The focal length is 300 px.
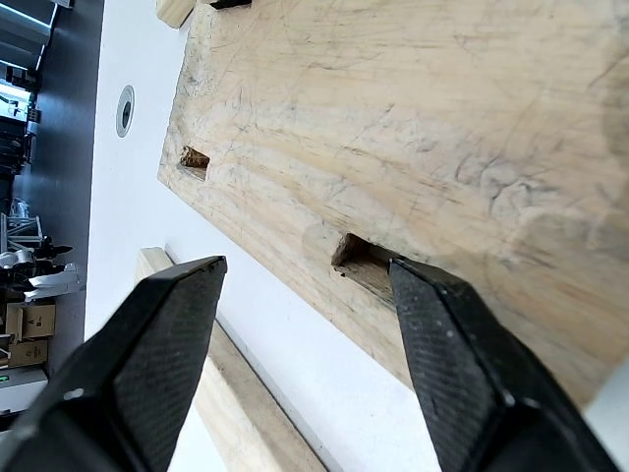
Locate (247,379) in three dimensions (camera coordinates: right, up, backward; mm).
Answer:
(-37, -69, -161)

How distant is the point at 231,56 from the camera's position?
0.540 ft

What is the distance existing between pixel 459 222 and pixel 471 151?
0.067ft

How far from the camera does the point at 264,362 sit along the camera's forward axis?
0.534ft

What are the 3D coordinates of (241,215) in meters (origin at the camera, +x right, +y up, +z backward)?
(-0.038, 0.019, -0.154)

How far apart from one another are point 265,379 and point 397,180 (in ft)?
0.41

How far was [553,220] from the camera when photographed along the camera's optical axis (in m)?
0.07

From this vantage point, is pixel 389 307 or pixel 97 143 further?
pixel 97 143

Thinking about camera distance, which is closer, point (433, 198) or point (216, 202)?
point (433, 198)

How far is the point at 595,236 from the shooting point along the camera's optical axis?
0.227 ft

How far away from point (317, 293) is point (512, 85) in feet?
0.30

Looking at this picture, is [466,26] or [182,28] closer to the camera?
[466,26]

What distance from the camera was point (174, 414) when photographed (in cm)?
6.9

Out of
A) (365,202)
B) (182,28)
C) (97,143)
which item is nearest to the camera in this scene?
(365,202)

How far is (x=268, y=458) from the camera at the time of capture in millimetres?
132

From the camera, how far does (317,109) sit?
4.78 inches

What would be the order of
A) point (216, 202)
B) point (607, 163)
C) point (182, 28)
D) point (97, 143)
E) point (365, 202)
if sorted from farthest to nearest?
point (97, 143)
point (182, 28)
point (216, 202)
point (365, 202)
point (607, 163)

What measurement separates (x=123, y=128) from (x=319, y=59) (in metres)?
0.31

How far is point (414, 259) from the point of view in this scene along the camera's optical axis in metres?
0.10

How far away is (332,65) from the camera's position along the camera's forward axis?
117mm

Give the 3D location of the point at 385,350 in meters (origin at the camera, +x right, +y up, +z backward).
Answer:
(0.024, -0.033, -0.099)

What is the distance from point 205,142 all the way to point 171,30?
6.52 inches
